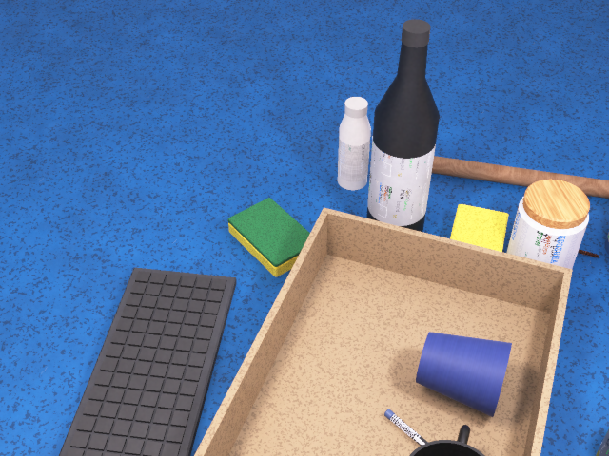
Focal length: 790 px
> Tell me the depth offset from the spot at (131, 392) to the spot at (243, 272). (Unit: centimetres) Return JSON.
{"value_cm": 14.9}
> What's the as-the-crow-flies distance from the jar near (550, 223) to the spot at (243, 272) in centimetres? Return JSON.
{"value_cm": 37.6}
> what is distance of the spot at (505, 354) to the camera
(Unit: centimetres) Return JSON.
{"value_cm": 80.1}
